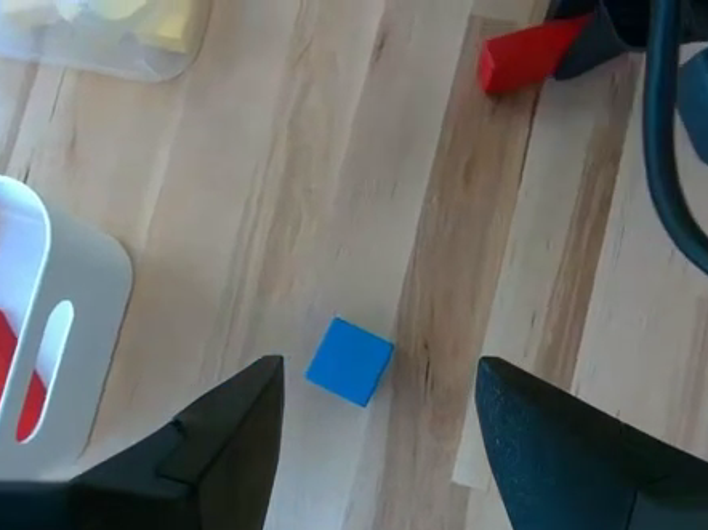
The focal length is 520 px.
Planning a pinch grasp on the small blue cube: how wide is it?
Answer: 3.0 centimetres
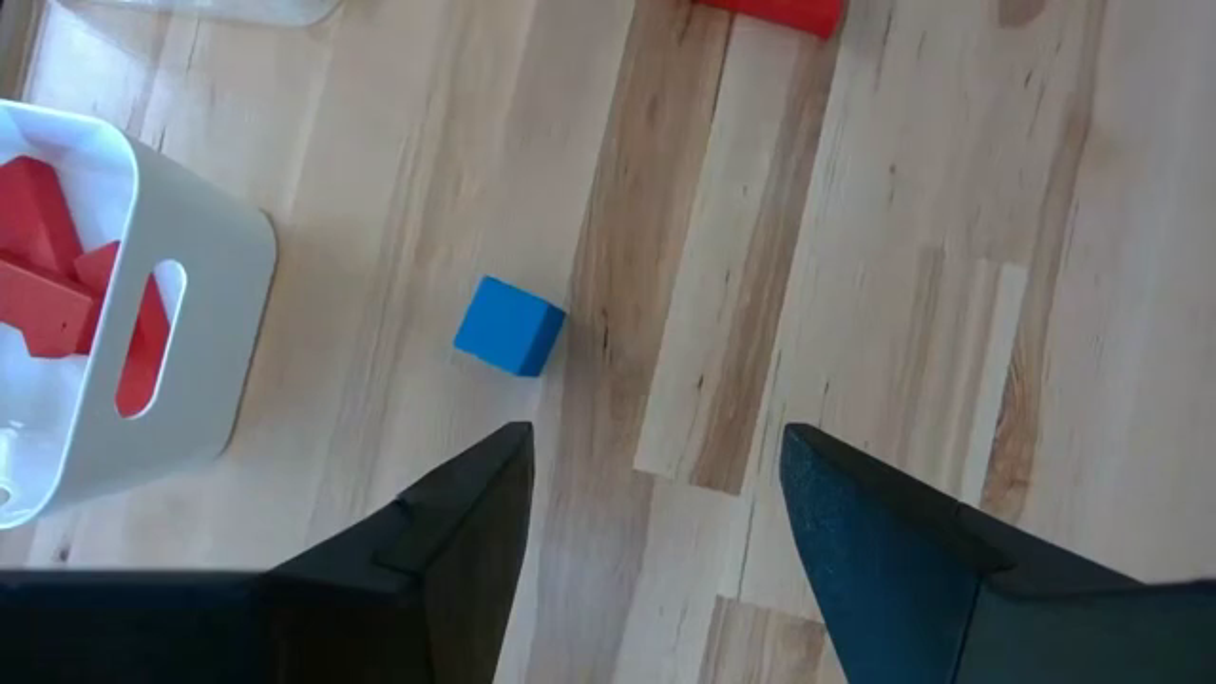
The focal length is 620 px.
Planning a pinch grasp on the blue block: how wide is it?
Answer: 3.6 centimetres
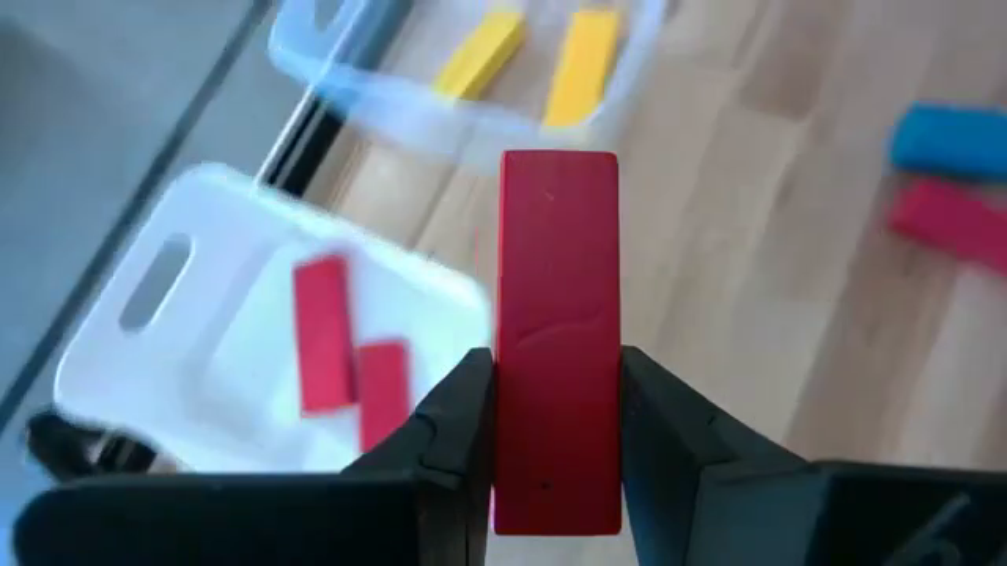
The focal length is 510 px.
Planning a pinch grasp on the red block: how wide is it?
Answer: 2.4 centimetres
